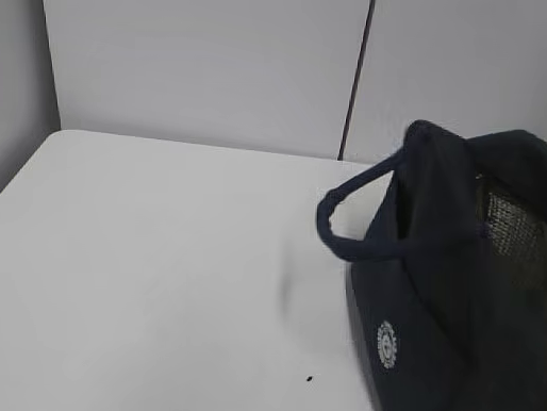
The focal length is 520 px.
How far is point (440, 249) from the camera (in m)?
0.329
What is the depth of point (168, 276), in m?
0.483
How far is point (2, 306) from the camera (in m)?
0.440
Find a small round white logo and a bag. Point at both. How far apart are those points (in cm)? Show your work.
Small round white logo: at (385, 332), depth ~ 39.6 cm
Bag: at (461, 290), depth ~ 31.1 cm
Offset across the image ~ 4.8 cm
Depth offset = 39.6 - 31.1 = 8.5 cm
Total distance = sqrt(offset across the image**2 + depth offset**2) = sqrt(4.8**2 + 8.5**2) = 9.8 cm
